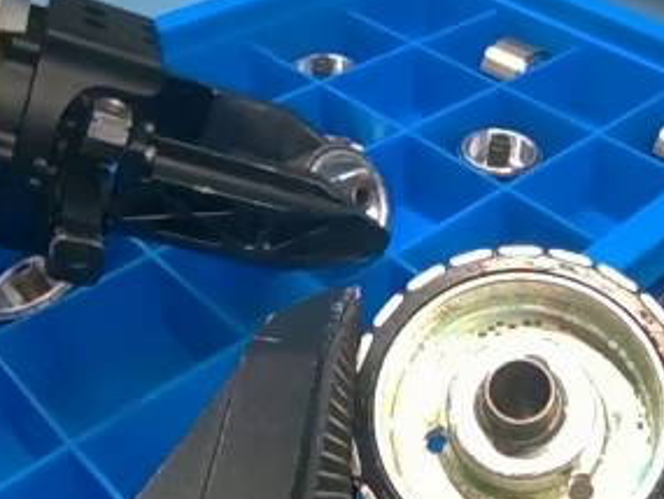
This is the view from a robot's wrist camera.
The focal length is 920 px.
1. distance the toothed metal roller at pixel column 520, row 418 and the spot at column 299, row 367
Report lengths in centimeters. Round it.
2 centimeters.
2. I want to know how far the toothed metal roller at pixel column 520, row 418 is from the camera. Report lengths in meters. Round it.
0.08 meters.
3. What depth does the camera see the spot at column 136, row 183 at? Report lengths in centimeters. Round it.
24 centimeters.
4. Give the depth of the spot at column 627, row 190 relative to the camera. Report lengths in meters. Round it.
0.36 meters.
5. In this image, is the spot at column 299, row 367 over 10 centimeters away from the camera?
No.
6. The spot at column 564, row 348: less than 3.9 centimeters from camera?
No.
